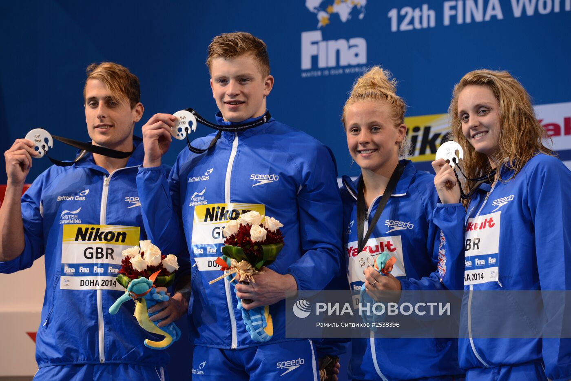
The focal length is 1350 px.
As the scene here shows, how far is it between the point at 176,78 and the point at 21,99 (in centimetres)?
170

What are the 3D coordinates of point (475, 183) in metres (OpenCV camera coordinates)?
(0.80, -0.03, 5.71)

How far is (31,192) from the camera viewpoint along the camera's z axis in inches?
264

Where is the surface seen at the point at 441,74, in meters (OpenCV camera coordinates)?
(1.07, -0.79, 9.24)

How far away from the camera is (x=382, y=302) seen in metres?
5.51

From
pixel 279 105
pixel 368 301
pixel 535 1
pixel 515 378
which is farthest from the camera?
pixel 279 105

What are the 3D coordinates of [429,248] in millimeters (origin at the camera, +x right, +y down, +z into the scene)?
(612, 247, 5738)

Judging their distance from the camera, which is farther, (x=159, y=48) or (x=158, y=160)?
(x=159, y=48)

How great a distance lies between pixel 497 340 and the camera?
16.1 ft

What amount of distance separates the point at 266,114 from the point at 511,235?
158 centimetres

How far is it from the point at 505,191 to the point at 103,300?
1.97 metres

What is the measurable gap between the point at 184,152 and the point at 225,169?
0.59 metres

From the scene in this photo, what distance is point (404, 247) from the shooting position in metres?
5.71

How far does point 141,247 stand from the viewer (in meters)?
5.59

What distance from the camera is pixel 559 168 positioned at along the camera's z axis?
4.90 meters

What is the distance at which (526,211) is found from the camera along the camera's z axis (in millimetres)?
4953

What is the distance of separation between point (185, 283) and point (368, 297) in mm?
1129

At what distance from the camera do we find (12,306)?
295 inches

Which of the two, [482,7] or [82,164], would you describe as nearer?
[82,164]

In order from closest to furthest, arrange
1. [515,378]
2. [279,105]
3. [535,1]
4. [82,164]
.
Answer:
1. [515,378]
2. [82,164]
3. [535,1]
4. [279,105]

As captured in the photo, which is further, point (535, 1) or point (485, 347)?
point (535, 1)

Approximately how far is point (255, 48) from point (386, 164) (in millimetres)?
784

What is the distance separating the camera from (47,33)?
11836mm
